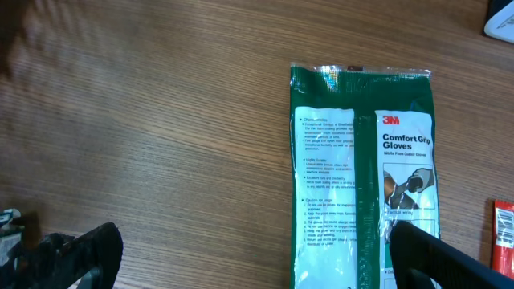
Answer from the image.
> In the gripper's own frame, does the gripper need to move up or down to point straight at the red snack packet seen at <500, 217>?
Down
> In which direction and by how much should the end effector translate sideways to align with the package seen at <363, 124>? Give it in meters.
Right by 0.094 m
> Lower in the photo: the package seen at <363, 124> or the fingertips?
The fingertips
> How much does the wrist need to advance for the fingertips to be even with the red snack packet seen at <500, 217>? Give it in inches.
4.4 in
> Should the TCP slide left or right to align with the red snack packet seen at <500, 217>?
Right
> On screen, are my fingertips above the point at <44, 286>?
Yes
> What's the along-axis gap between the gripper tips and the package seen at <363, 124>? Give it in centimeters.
14.4 cm
